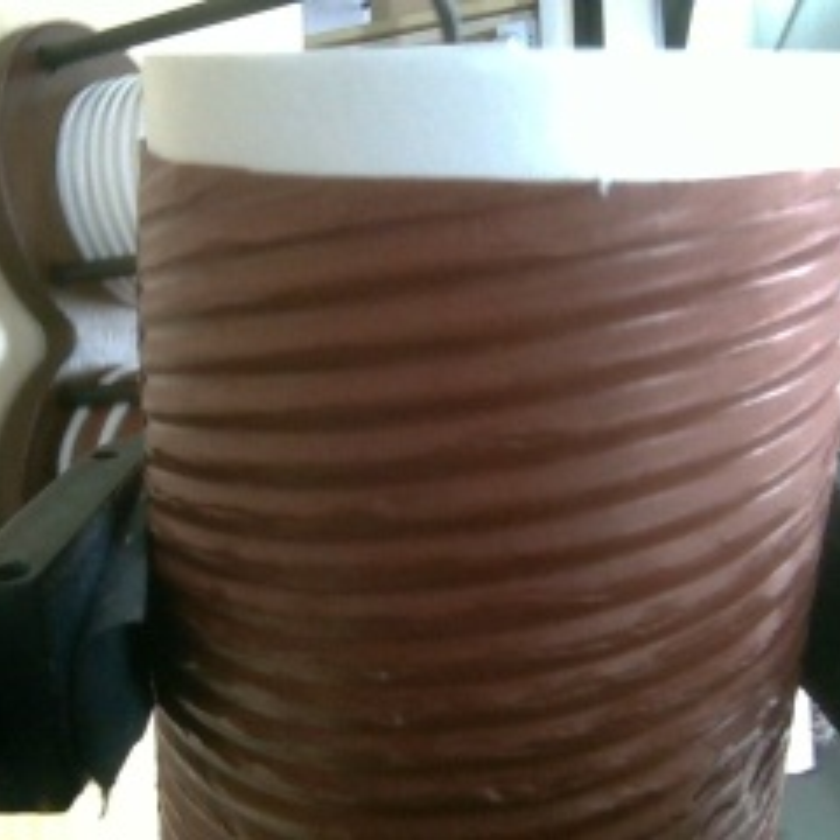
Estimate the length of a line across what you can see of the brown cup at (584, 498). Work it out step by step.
Physical size ≈ 6.1 cm
Edges: (152, 498), (824, 498)
Size in the image = 824 - 152 = 672 px
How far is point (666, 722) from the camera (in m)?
0.063
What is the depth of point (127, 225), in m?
0.231
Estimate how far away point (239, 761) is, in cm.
6.8
